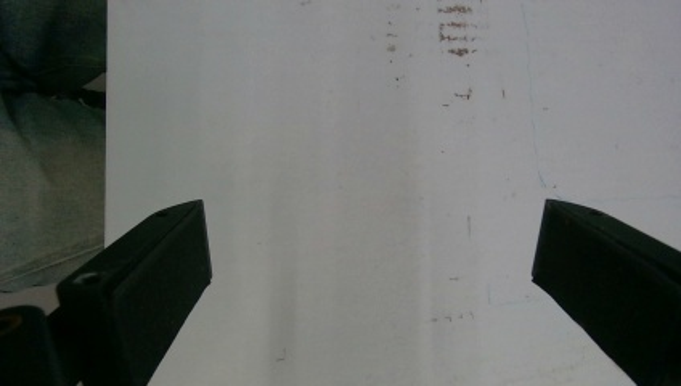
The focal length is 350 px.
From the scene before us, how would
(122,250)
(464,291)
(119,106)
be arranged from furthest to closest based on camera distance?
(464,291)
(119,106)
(122,250)

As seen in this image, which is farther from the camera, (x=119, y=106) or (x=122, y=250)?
(x=119, y=106)

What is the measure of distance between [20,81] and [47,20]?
0.067 meters

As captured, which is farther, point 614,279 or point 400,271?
point 400,271

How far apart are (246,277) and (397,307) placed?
4.06 inches

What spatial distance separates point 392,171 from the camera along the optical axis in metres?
0.245

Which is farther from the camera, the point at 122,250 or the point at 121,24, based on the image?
the point at 121,24

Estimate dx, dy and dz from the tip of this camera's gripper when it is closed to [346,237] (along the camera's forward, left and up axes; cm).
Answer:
(12.2, 0.5, -2.3)

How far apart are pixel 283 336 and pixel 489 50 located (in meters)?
0.257

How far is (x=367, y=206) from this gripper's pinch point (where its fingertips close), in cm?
12.7

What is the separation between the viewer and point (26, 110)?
0.302 meters

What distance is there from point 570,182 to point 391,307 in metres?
0.177

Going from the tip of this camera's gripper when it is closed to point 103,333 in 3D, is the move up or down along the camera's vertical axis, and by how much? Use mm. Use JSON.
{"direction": "down", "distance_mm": 16}

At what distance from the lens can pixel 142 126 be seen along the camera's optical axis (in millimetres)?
213

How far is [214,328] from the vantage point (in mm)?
213

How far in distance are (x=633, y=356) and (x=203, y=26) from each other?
25.6 cm

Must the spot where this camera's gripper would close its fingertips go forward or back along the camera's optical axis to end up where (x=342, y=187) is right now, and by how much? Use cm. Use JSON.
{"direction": "forward", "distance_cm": 12.4}

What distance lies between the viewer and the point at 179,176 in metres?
0.215

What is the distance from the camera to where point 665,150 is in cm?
30.0

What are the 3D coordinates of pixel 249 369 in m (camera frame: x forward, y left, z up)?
(0.216, 0.056, -0.110)

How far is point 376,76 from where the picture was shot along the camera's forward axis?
248mm

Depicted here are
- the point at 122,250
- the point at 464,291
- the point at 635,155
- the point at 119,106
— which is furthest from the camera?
the point at 635,155

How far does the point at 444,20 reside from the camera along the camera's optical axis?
0.862ft

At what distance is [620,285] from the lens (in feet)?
0.228

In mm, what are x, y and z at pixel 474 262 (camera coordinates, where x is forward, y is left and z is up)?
(253, -98, -51)

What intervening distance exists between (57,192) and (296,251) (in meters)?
0.214

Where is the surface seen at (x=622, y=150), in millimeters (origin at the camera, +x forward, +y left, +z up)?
(290, -236, 35)
